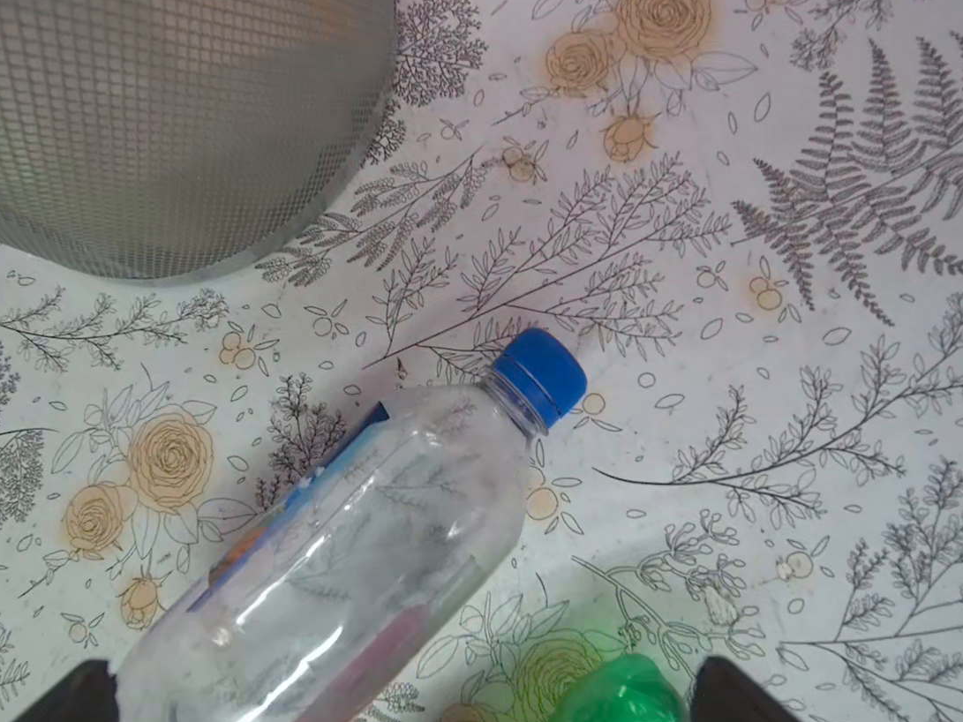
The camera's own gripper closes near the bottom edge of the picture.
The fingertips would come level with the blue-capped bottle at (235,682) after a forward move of 52 mm.
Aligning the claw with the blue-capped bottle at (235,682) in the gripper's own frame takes 50 mm to the left and 66 mm down.
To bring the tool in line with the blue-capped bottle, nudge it left.
